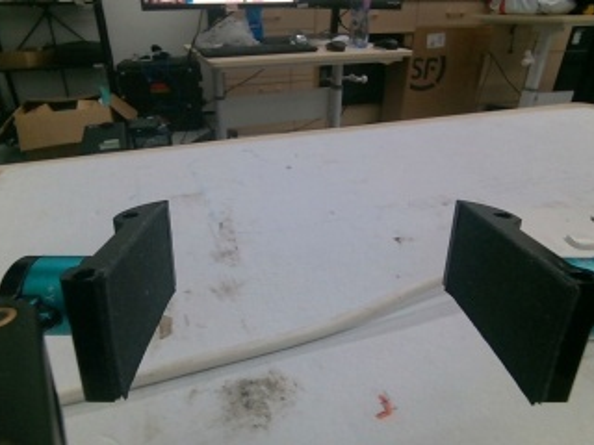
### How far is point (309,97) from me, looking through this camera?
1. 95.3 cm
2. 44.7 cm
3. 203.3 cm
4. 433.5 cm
3.

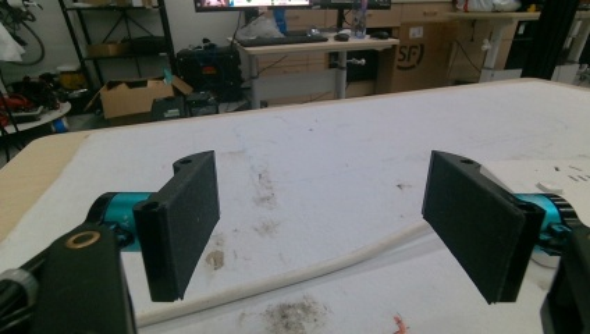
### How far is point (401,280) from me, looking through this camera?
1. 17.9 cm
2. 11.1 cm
1.

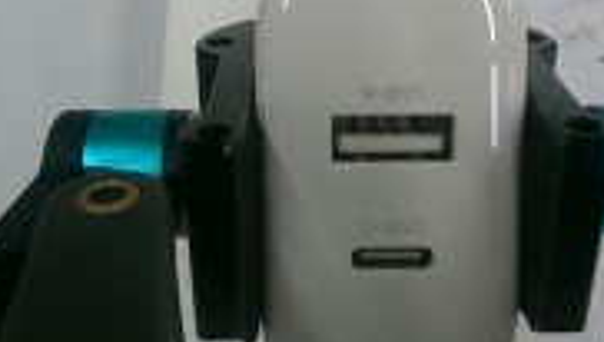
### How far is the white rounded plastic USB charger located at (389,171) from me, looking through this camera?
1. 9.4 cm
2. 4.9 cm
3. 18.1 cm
1.

